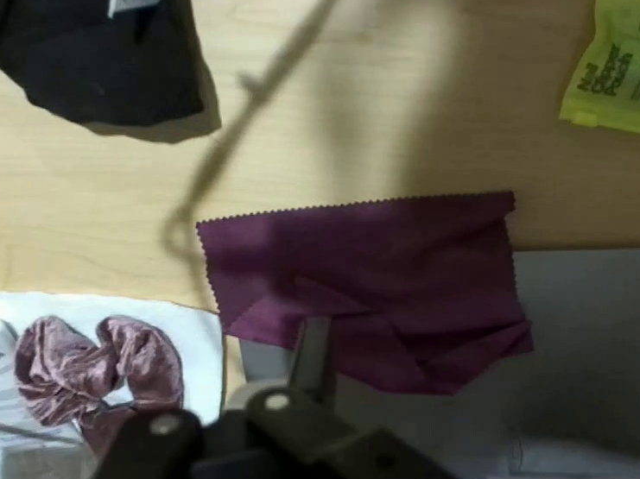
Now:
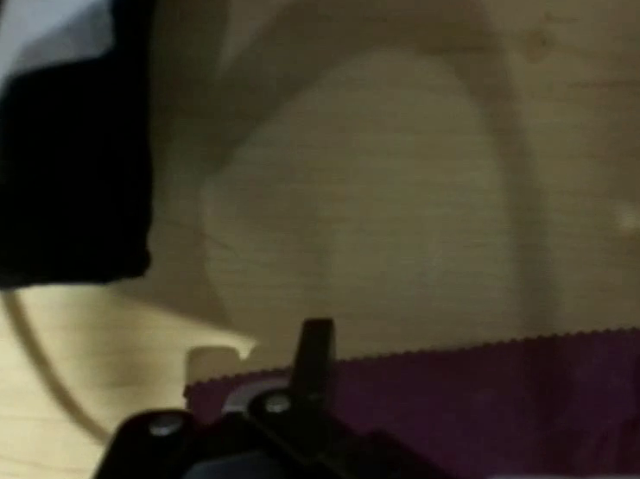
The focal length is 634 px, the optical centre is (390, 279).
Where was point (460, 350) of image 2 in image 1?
[346, 209]
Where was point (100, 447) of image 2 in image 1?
[153, 261]
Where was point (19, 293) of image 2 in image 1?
[117, 165]
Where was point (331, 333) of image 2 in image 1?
on the gripper
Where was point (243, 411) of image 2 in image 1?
on the gripper
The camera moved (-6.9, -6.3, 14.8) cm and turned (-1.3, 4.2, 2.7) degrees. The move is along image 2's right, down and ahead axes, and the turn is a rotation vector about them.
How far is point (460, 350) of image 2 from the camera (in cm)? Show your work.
In image 1: (346, 209)
Lens distortion: small
Corrected for the turn = (346, 209) rotated by (1.3, -4.2, -2.7) degrees = (295, 197)
Shift in x = 295 - 460 = -165 px
Pixels from centre = 295 - 390 = -95 px
Depth = (focal length × move right - pixels from centre × move ahead) / shift = (634 × (-6.9) - (-95) × 14.8) / (-165) = (-4374.6 - (-1406)) / (-165) = -2968.6 / (-165) = 18.0 cm
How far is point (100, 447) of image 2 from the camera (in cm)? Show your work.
In image 1: (153, 261)
Lens distortion: small
Corrected for the turn = (153, 261) rotated by (1.3, -4.2, -2.7) degrees = (97, 258)
Shift in y = 258 - 447 = -189 px
Pixels from centre = 258 - 279 = -21 px
Depth = (focal length × move down - pixels from centre × move ahead) / shift = (634 × (-6.3) - (-21) × 14.8) / (-189) = (-3994.2 - (-310.8)) / (-189) = -3683.4 / (-189) = 19.5 cm
